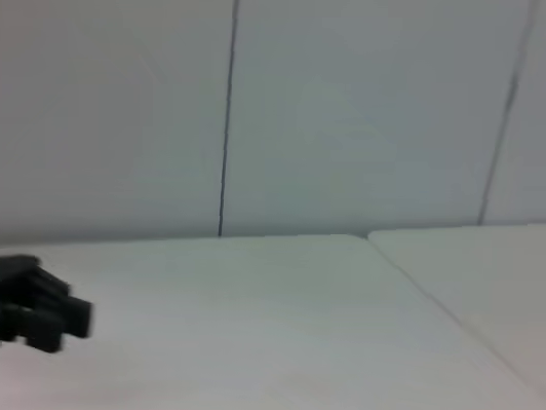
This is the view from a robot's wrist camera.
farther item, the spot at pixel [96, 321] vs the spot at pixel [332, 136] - The spot at pixel [332, 136]
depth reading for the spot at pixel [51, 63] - 0.639 m
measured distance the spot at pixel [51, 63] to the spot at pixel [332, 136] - 0.325 m
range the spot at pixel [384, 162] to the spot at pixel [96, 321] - 0.406 m
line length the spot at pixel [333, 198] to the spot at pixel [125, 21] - 0.328 m
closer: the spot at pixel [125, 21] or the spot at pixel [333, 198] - The spot at pixel [125, 21]
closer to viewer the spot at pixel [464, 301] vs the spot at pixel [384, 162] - The spot at pixel [464, 301]
